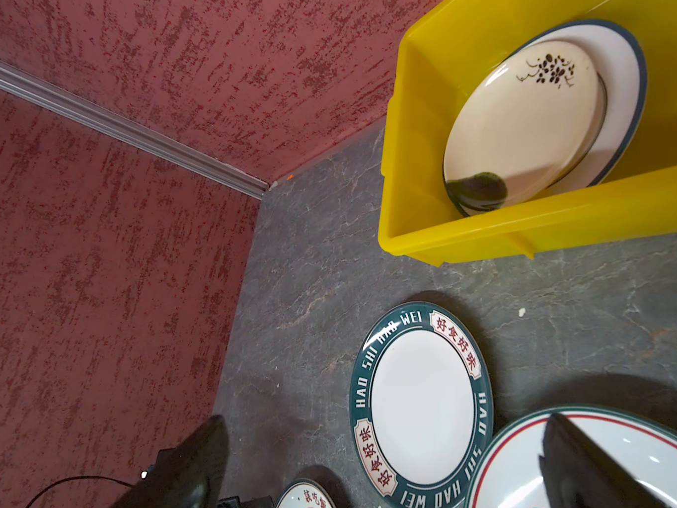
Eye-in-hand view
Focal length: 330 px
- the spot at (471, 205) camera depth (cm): 31
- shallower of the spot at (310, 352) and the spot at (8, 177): spot at (310, 352)
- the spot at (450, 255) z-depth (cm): 31
